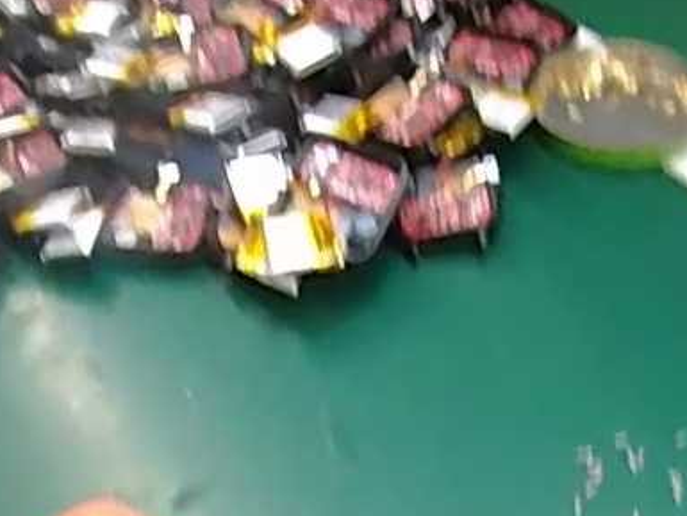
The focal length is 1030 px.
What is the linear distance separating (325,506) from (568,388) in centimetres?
7.6

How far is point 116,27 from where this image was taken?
1.229ft

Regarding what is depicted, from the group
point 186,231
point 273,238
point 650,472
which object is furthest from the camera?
point 186,231

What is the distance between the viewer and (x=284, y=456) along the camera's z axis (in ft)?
0.953

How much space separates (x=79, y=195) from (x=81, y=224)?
0.011 metres

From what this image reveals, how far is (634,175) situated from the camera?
363 mm

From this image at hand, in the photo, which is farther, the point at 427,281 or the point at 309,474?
the point at 427,281

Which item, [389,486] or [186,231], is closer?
[389,486]

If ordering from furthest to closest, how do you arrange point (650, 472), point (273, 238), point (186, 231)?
point (186, 231) → point (273, 238) → point (650, 472)

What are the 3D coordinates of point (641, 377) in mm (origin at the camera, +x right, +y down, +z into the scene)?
(85, 34, 297)

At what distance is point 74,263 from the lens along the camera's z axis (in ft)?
1.135

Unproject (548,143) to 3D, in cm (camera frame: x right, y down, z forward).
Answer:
(7.3, -4.1, 36.6)

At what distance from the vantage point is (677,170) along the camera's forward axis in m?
0.364

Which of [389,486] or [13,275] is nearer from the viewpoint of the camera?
[389,486]

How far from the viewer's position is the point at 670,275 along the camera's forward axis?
32.7 cm

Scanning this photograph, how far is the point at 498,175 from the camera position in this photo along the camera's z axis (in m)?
0.351

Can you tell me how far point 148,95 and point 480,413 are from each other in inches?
6.55

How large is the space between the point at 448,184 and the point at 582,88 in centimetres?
8.8

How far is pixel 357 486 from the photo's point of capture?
0.914ft

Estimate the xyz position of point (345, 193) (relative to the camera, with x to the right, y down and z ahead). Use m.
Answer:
(0.001, -0.021, 0.331)

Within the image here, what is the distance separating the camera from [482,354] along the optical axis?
12.08 inches

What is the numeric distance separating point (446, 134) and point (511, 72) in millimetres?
47

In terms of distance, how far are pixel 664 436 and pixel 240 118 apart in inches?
6.58
